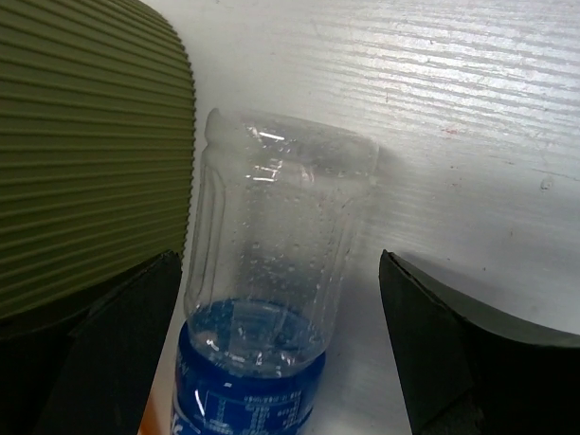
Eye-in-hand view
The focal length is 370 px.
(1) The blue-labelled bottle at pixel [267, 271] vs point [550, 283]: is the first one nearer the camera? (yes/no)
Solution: no
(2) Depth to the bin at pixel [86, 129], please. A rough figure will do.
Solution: about 13 cm
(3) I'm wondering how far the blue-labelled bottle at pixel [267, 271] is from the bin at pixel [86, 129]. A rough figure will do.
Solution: about 10 cm
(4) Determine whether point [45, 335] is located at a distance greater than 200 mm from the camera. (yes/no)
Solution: no
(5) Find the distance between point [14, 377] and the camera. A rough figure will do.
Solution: about 6 cm
